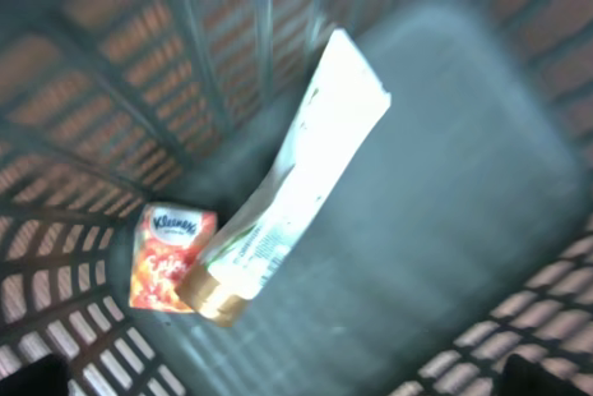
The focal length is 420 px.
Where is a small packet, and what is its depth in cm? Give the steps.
Location: (175, 228)
Opposite edges: (160, 310), (180, 206)
Apparent span = sqrt((180 - 160)^2 + (310 - 206)^2) = 106 px
Actual span ≈ 7.7 cm
Distance from the camera = focal length * actual span / apparent span = 420 * 7.7 / 106 = 30.5 cm
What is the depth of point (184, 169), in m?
0.307
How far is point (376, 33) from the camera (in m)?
0.326
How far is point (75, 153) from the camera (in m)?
0.187
